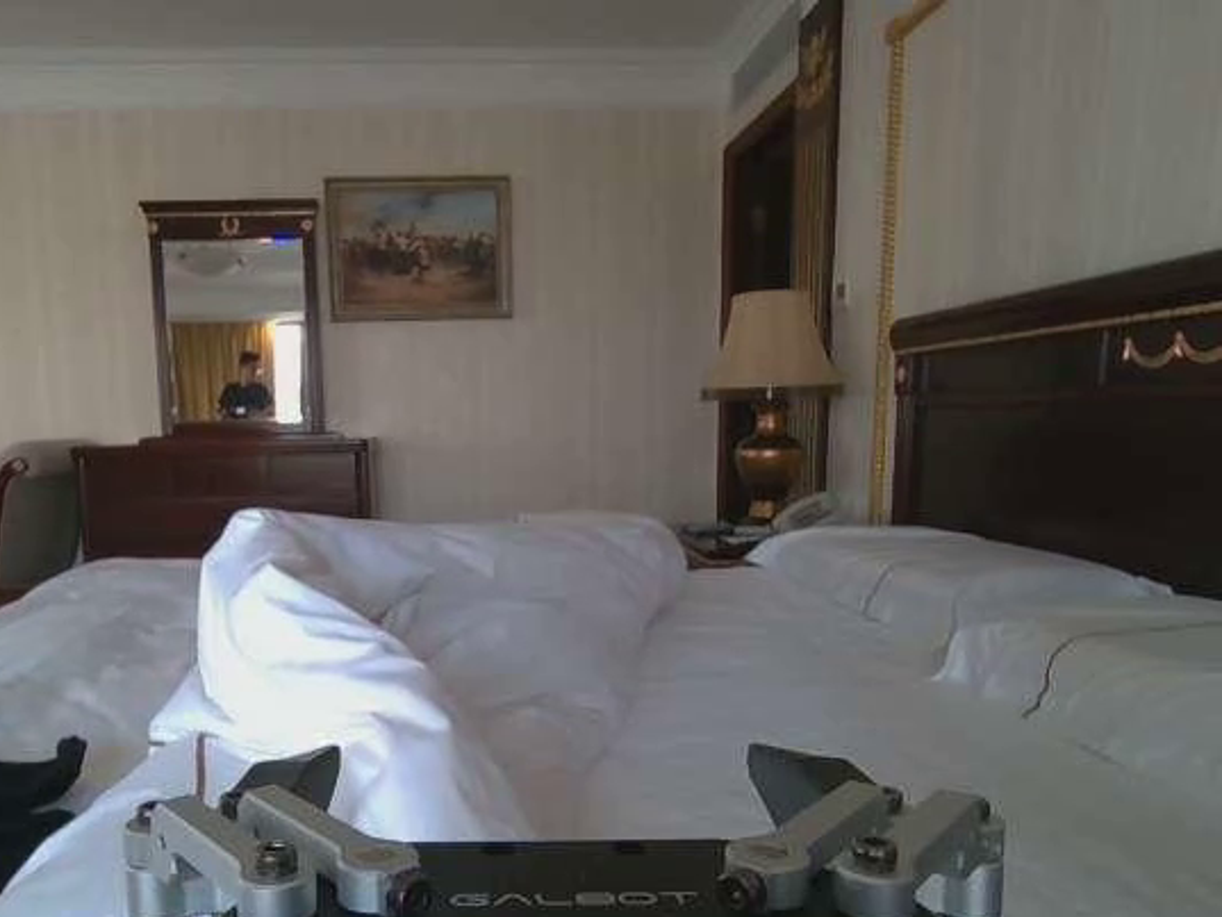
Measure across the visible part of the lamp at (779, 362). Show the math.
Physical size ≈ 59.4 cm
Endpoints: (742, 479), (803, 291)
Size in pixels = √((803 − 742)² + (479 − 291)²) = 198 px
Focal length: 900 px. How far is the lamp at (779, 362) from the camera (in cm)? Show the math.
Distance from the camera = focal length × physical size ÷ size in pixels = 900 × 59.4 ÷ 198 = 270.0 cm
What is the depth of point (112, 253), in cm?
383.6
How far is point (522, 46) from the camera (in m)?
3.760
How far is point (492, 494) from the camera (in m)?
4.092
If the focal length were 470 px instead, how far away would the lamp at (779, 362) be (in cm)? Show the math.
Distance from the camera = focal length × physical size ÷ size in pixels = 470 × 59.4 ÷ 198 = 141.0 cm
